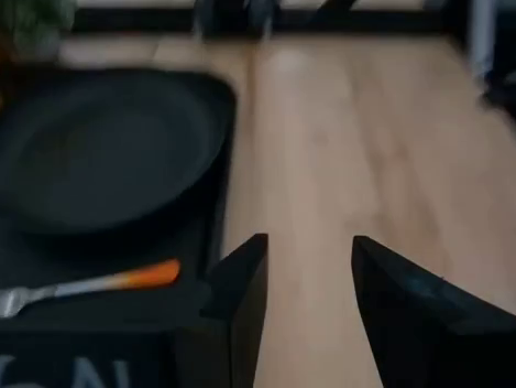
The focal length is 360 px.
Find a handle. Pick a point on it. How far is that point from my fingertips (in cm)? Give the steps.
Where the fingertips would meet: pixel (317, 255), depth ~ 11.0 cm
Handle: pixel (155, 276), depth ~ 29.6 cm
Forward = object depth - fingertip depth = 29.6 - 11.0 = 18.6 cm
Right of the fingertips ~ -11.7 cm
Down from the fingertips ~ 5.0 cm
Distance = sqrt(forward**2 + right**2 + down**2) = sqrt(18.6**2 + (-11.7)**2 + 5.0**2) = 22.5 cm
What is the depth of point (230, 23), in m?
0.551
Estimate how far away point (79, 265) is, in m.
0.300
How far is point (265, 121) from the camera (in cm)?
43.3
